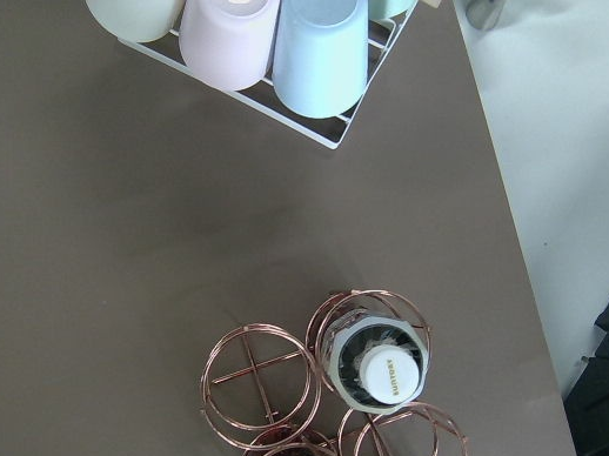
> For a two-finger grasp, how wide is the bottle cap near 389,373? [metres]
0.03 m.
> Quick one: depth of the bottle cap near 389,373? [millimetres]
296 mm.
